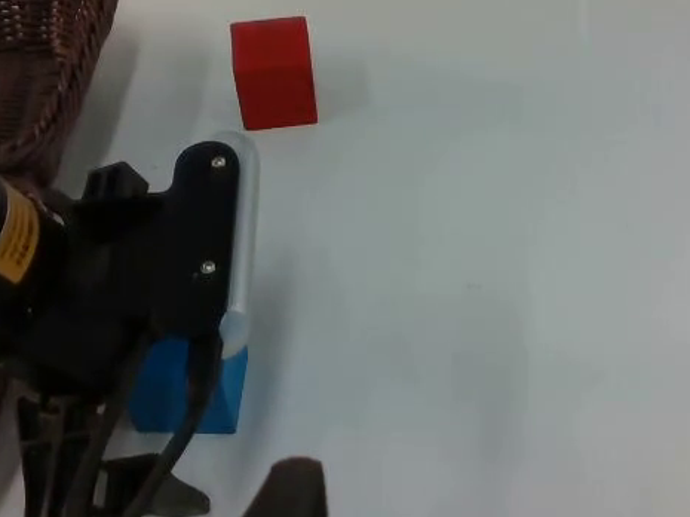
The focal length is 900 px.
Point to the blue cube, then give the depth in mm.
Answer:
(163,395), 414 mm

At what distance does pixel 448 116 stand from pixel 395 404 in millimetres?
221

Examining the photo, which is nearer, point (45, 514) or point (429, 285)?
point (45, 514)

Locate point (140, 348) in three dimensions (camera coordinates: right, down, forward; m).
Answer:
(-0.074, 0.033, 0.329)

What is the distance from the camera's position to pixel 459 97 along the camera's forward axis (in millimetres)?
598

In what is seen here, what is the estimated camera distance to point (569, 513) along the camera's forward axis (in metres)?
0.403

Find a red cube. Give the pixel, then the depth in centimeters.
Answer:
(273, 72), 55.3 centimeters

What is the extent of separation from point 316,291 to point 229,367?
0.285 feet

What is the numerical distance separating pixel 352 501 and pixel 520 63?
0.341 meters

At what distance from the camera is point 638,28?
2.090 ft

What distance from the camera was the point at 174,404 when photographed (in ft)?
1.373

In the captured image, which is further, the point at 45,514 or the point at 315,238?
the point at 315,238

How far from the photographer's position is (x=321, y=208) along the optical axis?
537 millimetres

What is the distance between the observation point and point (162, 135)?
587mm

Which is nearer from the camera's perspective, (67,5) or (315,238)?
(315,238)

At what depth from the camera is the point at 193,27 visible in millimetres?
664

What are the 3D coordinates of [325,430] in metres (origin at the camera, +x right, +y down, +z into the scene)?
(-0.009, 0.083, 0.437)

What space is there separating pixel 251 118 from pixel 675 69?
284 millimetres

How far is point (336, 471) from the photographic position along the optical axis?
42.2cm
